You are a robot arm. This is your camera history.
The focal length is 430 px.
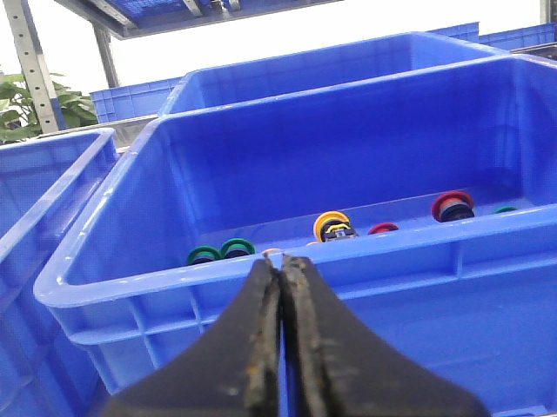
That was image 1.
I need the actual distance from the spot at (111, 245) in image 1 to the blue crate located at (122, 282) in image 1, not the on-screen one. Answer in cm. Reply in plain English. About 9.3cm.
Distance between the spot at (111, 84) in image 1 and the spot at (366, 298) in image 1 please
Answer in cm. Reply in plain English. Looks like 203.1cm.
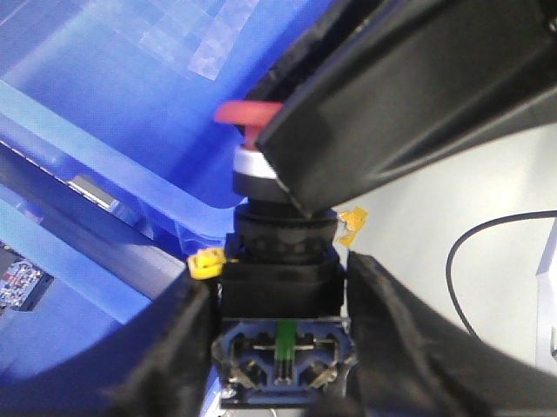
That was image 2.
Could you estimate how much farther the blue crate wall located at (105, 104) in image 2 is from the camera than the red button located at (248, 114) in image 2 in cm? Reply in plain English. Just about 30.3cm.
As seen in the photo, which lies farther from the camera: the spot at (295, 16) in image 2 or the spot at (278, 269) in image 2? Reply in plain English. The spot at (295, 16) in image 2 is the more distant one.
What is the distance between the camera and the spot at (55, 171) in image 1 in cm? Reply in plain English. The camera is 50.5cm from the spot at (55, 171) in image 1.
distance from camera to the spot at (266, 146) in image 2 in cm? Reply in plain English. That's 9.4cm.
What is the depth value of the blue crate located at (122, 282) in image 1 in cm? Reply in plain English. That's 21.2cm.
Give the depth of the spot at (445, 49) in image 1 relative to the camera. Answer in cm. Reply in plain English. Its depth is about 65.3cm.
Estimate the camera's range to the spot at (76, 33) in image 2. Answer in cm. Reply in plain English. Maybe 42.1cm.
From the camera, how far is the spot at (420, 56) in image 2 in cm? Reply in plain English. 7.9cm, roughly.
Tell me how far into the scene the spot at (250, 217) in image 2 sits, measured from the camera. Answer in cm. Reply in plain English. The spot at (250, 217) in image 2 sits about 10.8cm away.
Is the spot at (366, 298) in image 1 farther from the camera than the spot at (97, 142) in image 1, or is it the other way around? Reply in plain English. The spot at (97, 142) in image 1 is further.
